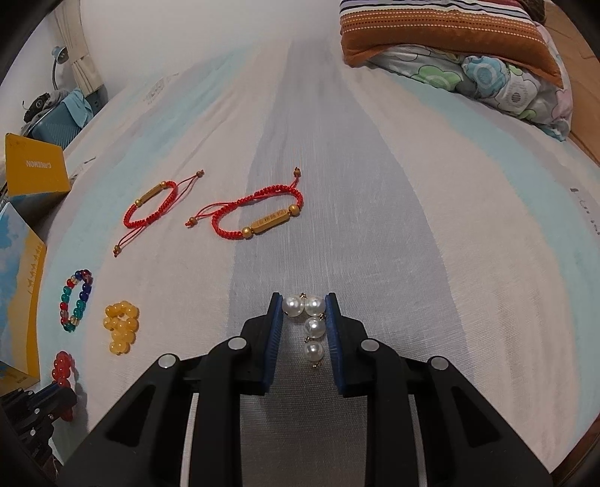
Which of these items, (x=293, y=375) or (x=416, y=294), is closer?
(x=293, y=375)

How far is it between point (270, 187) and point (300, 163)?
0.05 meters

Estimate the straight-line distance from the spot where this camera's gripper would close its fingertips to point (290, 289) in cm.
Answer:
2.0

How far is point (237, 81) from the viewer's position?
19.13 inches

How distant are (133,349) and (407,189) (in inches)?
10.22

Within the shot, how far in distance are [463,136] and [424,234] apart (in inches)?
9.07

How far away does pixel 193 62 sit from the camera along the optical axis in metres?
0.71

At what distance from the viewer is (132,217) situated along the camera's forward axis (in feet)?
0.64

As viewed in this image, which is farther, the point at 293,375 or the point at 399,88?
the point at 399,88

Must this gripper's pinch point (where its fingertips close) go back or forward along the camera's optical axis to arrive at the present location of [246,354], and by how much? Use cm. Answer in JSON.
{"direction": "back", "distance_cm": 5.5}

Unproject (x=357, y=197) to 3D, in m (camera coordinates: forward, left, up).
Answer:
(0.186, -0.043, 0.039)

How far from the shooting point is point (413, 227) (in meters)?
0.17

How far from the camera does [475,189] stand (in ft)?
0.61

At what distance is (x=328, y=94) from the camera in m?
0.37

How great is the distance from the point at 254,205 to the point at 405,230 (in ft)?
0.40

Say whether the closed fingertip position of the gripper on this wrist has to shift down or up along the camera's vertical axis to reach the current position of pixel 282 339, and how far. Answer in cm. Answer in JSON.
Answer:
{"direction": "down", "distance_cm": 1.9}

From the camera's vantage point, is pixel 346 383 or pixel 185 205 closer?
pixel 346 383

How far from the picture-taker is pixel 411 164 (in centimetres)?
21.2

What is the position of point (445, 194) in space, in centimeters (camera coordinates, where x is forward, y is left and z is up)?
(18.4, -13.0, 4.6)

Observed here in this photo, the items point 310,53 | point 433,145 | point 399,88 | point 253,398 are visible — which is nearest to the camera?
point 253,398

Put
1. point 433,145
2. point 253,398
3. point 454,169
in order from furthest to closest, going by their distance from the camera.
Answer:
point 433,145 → point 454,169 → point 253,398

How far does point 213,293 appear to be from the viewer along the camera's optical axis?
144 mm

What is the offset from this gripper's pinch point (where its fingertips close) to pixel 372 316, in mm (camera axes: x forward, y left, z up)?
(0, -38, -7)

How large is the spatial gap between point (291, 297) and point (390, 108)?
1.145 feet

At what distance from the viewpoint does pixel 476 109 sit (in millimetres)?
360

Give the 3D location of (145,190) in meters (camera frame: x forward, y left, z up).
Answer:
(0.225, 0.195, 0.065)

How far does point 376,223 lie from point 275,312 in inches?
4.11
